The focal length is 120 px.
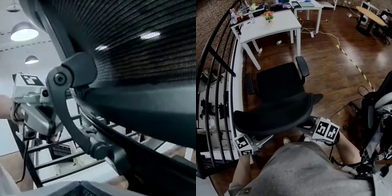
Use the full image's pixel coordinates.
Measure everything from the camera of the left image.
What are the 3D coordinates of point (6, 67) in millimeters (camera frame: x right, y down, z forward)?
(-3978, -1517, 4726)

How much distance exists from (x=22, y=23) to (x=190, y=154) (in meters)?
2.82

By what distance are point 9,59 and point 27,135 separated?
6097 mm

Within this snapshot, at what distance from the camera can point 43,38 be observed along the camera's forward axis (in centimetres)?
489.2

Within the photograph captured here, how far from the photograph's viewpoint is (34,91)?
0.28 meters

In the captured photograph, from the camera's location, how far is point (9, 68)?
189.17 inches

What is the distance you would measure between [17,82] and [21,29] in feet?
6.63

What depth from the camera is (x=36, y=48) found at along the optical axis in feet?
17.18

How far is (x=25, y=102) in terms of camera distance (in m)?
0.25

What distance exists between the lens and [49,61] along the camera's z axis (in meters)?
5.60

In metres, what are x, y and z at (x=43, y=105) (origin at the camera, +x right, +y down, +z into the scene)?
(-0.123, 0.014, 0.267)

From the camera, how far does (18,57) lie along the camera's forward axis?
4.93 meters

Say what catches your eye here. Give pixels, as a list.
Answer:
- headrest bracket [66,76]

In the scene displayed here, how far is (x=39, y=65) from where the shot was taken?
17.771 feet
